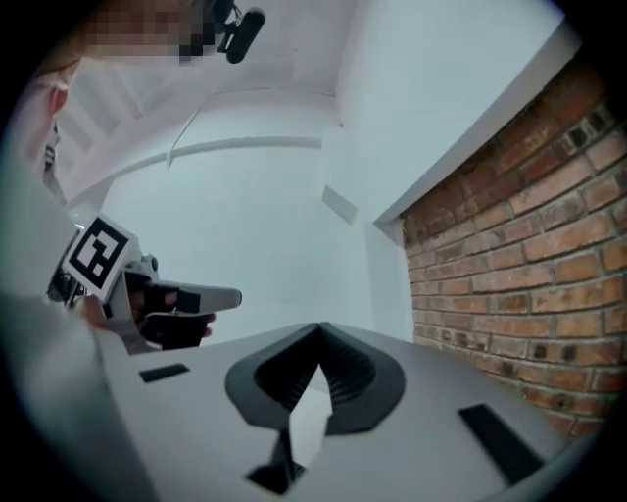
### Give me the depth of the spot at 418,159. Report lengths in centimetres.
about 35.9 cm

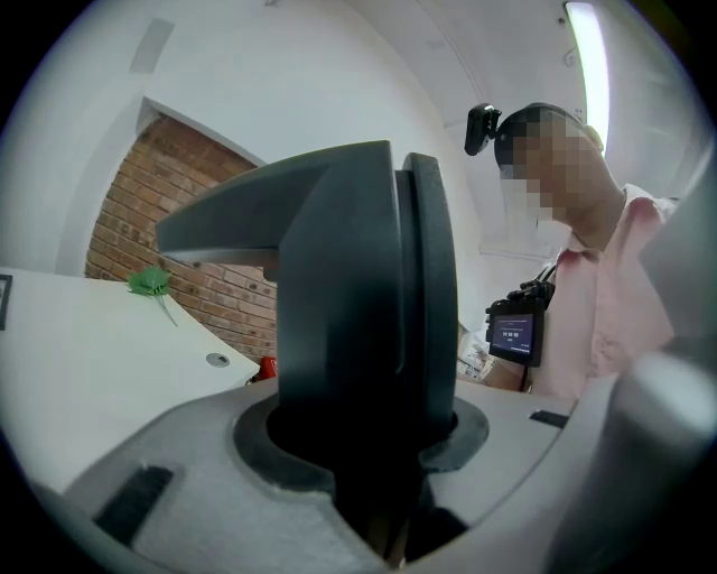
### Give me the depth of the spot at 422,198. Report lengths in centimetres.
about 6.1 cm

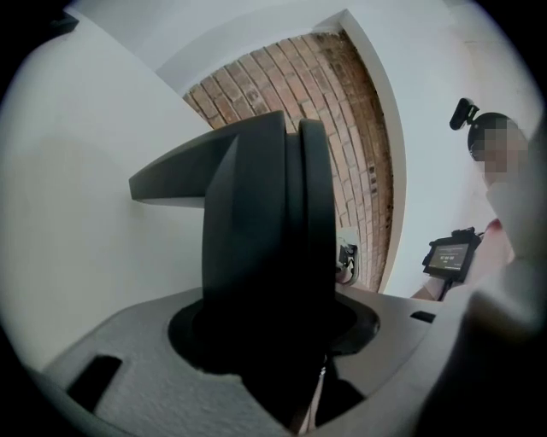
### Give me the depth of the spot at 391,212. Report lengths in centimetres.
about 70.7 cm

